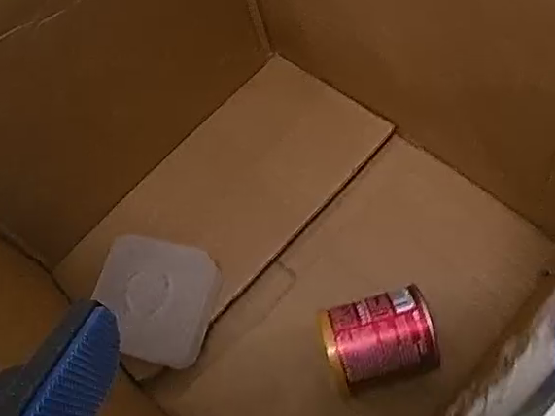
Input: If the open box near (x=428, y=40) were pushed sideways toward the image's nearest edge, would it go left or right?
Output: right
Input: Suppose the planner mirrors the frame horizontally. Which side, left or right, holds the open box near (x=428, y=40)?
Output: left
